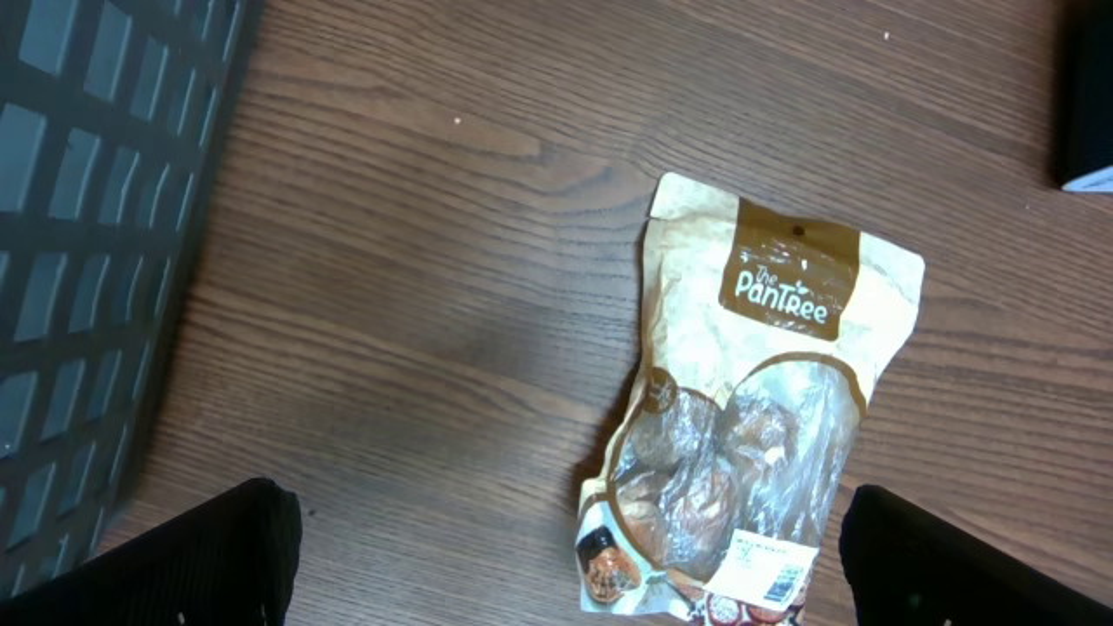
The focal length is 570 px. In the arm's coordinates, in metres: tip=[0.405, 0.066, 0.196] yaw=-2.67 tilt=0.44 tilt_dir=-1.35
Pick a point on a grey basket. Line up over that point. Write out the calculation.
Grey basket: pixel (122, 68)
Spot straight below the gripper: (510, 365)
Offset right in the picture: about -0.124 m
Offset up in the picture: about 0.106 m
Picture right, in the arm's axes = (cos(yaw), sin(yaw)) = (cos(-2.67), sin(-2.67)) = (-0.891, -0.454)
Picture up, in the arm's axes = (-sin(yaw), cos(yaw)) = (0.454, -0.891)
Move = offset right * picture right + offset up * picture up = -0.124 * (-0.891, -0.454) + 0.106 * (0.454, -0.891) = (0.159, -0.038) m
Target = tip + move = (0.405, 0.066) + (0.159, -0.038) = (0.564, 0.028) m
Length of the move = sqrt(0.159^2 + (-0.038)^2) = 0.163 m
Lined up already (within 0.02 m)? 0.163 >= 0.02, so no
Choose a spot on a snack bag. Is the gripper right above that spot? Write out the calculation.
Snack bag: pixel (783, 294)
Spot straight below the gripper: (510, 365)
Offset right in the picture: about 0.138 m
Offset up in the picture: about 0.039 m
Picture right, in the arm's axes = (cos(yaw), sin(yaw)) = (cos(-2.67), sin(-2.67)) = (-0.891, -0.454)
Picture up, in the arm's axes = (-sin(yaw), cos(yaw)) = (0.454, -0.891)
Move = offset right * picture right + offset up * picture up = 0.138 * (-0.891, -0.454) + 0.039 * (0.454, -0.891) = (-0.105, -0.097) m
Target = tip + move = (0.405, 0.066) + (-0.105, -0.097) = (0.300, -0.031) m
Length of the move = sqrt((-0.105)^2 + (-0.097)^2) = 0.143 m
Lined up (within 0.02 m)? 0.143 >= 0.02, so no
